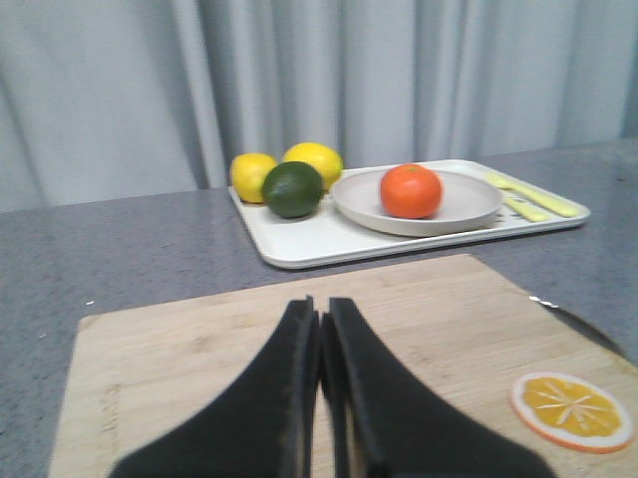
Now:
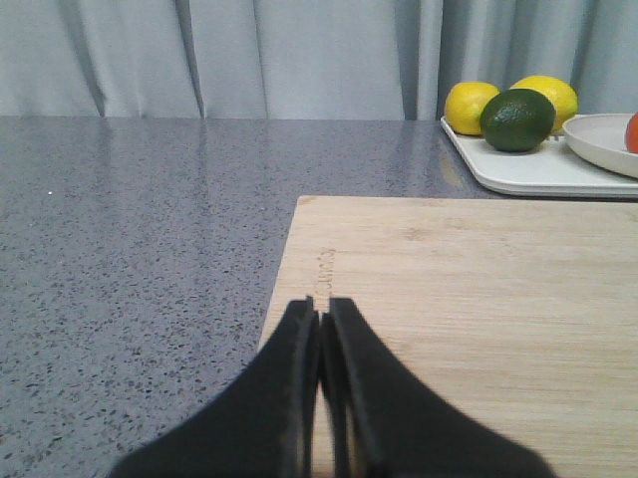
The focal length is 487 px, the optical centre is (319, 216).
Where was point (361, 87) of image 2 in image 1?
[146, 163]
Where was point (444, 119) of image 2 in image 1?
[231, 188]
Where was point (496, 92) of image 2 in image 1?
[272, 164]
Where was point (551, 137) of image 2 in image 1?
[327, 196]
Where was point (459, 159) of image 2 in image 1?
[247, 235]
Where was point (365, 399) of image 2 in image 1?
on the gripper
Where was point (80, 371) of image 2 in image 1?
out of view
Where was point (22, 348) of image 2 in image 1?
out of view
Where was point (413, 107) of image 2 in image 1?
[203, 175]
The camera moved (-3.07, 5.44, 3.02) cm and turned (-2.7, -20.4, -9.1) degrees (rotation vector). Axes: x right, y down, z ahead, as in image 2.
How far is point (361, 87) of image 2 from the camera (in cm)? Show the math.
Same point in image 1: (146, 163)
Lens distortion: small
Corrected for the turn = (146, 163) rotated by (2.7, 20.4, 9.1) degrees = (337, 131)
Shift in y = 131 − 87 = 44 px
Pixels from centre = 131 − 216 = -85 px
Depth = (focal length × move down − pixels from centre × move ahead) / shift = (487 × 5.44 − (-85) × 3.02) / 44 = (2649.28 − (-256.7)) / 44 = 2905.98 / 44 = 66.0 cm
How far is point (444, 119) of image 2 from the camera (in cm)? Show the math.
Same point in image 1: (231, 188)
Lens distortion: small
Corrected for the turn = (231, 188) rotated by (2.7, 20.4, 9.1) degrees = (413, 165)
Shift in y = 165 − 119 = 46 px
Pixels from centre = 165 − 216 = -51 px
Depth = (focal length × move down − pixels from centre × move ahead) / shift = (487 × 5.44 − (-51) × 3.02) / 46 = (2649.28 − (-154.02)) / 46 = 2803.3 / 46 = 60.9 cm
